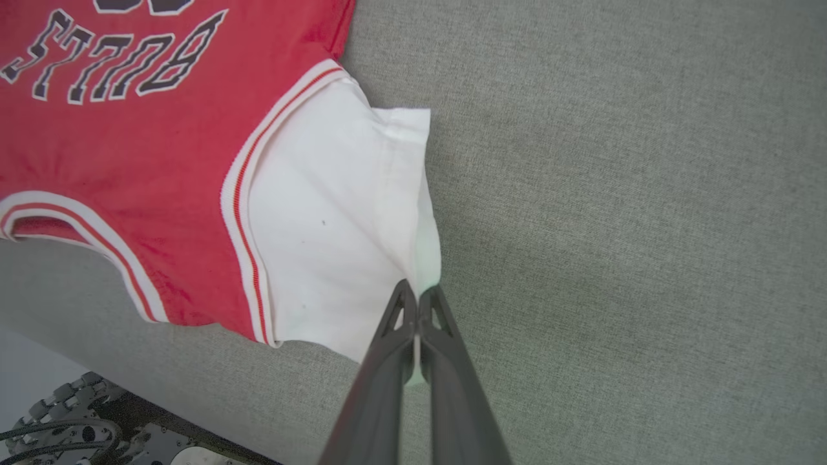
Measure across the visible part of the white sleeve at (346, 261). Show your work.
Real span ≈ 13.7 cm
Opposite edges: (333, 83), (354, 359)
Span in pixels = √((354 - 333)² + (359 - 83)²) = 277 px
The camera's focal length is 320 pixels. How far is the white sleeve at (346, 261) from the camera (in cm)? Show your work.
Distance from the camera = focal length × real span / span in pixels = 320 × 13.7 / 277 = 15.8 cm
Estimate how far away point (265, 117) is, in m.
0.156
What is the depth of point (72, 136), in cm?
18.6
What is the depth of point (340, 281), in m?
0.158
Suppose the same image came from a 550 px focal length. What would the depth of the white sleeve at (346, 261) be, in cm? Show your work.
Distance from the camera = focal length × real span / span in pixels = 550 × 13.7 / 277 = 27.2 cm
